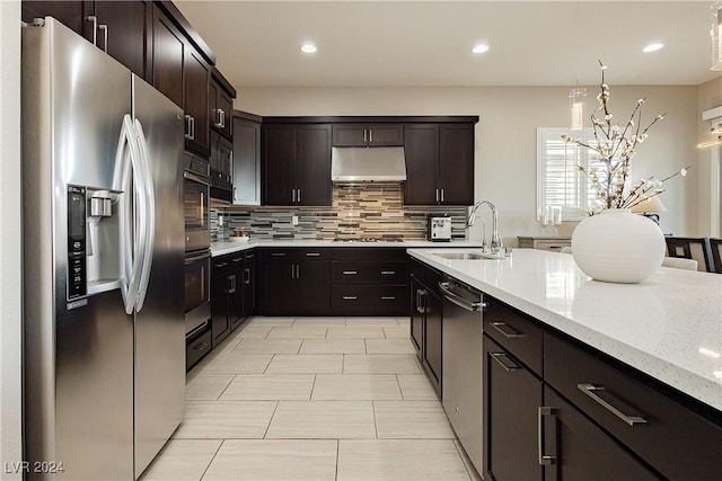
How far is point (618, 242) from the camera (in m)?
1.35
